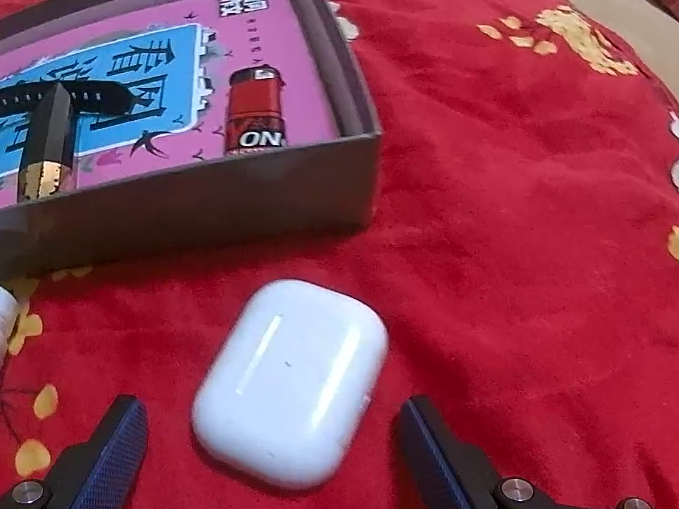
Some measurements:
Would the white earbud case at (286, 390) make it through a 0.079 metres-wide passage? True or false?
true
Next, the distance between the white earbud case at (286, 390) and the red floral blanket at (568, 274). (Unit: meters) Number only.
0.103
Can you tell how far the red floral blanket at (568, 274) is from the camera? (Unit: meters) Number only.
0.127
Find which of the shallow grey box at (306, 187) and the white earbud case at (286, 390) lies farther from the camera.
shallow grey box
